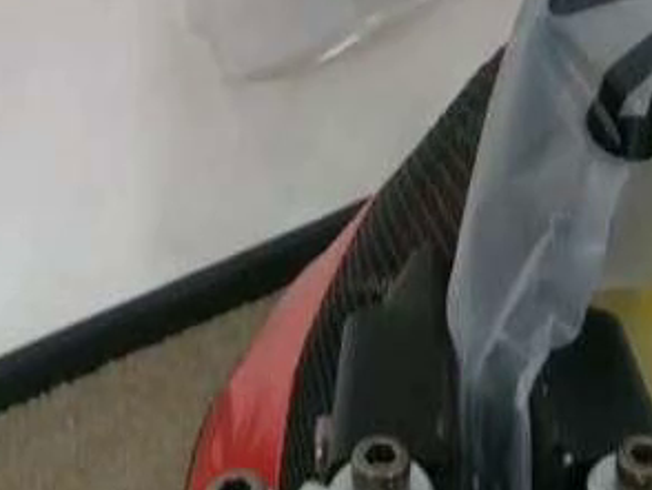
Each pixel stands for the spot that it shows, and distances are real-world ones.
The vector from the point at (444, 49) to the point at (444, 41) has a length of 8 mm.
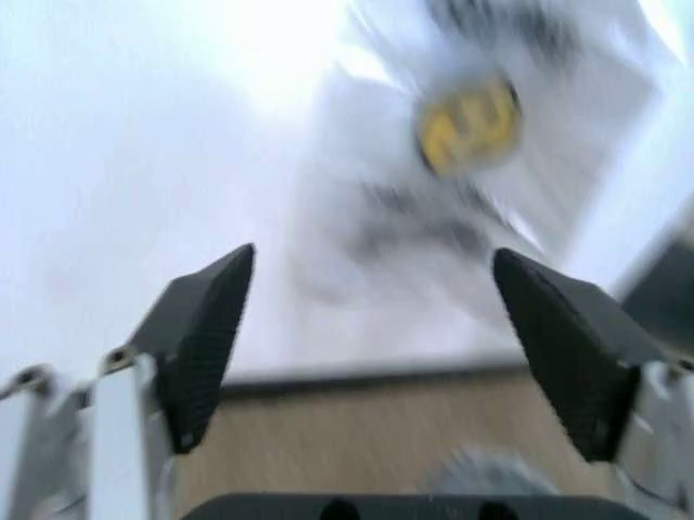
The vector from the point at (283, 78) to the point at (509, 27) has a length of 210 mm.
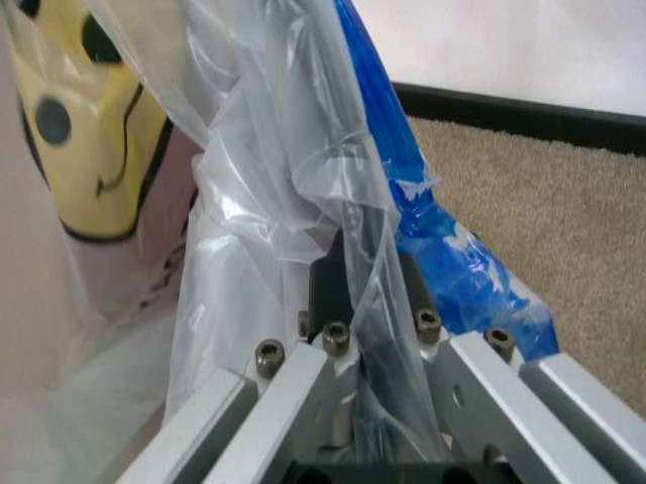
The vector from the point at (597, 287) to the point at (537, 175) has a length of 142 mm.
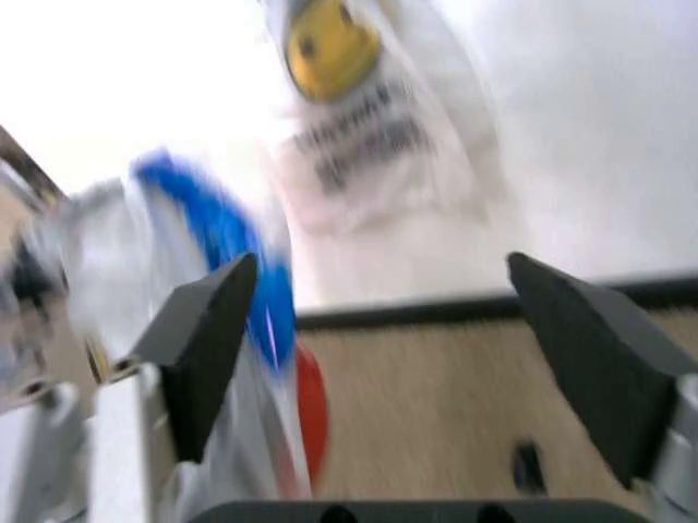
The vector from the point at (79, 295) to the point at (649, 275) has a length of 605 mm.
